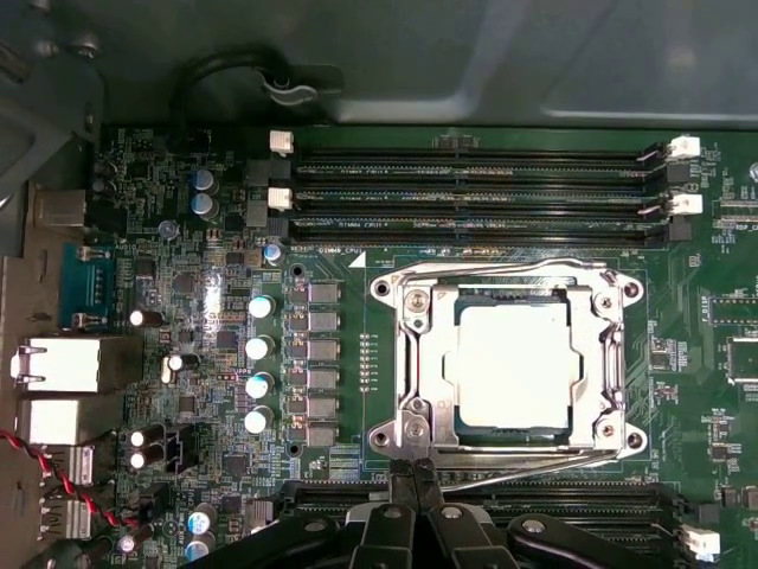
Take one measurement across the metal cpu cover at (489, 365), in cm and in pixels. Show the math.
Actual size ≈ 8.3 cm
Edge pixels: (394, 368), (623, 363)
Size in the image = √((623 - 394)² + (368 - 363)²) = 229 px
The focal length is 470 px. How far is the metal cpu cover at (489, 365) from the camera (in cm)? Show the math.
Depth = focal length · actual size / size in the image = 470 · 8.3 / 229 = 17.0 cm
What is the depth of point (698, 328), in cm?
17.6
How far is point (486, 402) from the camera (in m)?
0.166
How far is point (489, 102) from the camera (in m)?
0.167
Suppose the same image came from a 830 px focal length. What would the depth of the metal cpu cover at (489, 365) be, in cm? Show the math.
Depth = focal length · actual size / size in the image = 830 · 8.3 / 229 = 30.1 cm
